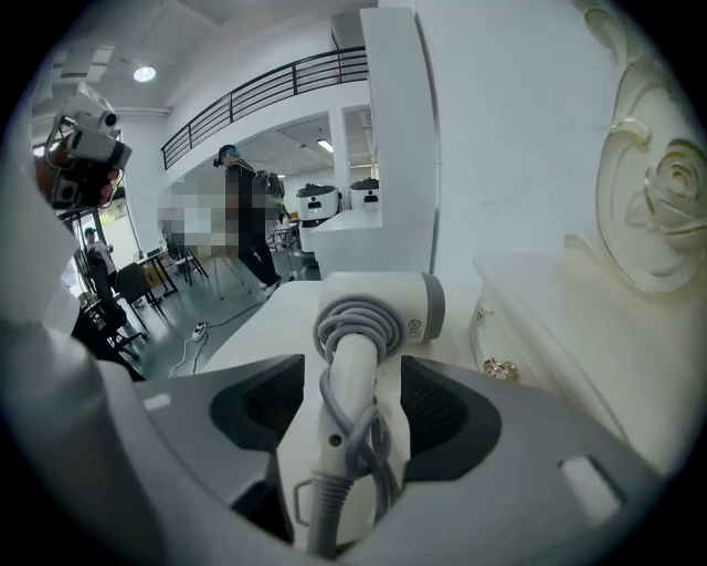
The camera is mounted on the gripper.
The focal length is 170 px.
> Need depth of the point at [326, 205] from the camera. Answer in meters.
2.025 m
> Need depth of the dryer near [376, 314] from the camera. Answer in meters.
0.142 m
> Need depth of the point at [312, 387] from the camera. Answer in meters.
0.142 m
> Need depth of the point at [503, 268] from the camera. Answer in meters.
0.126 m
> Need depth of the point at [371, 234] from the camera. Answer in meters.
0.799 m
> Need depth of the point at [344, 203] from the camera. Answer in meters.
2.491 m
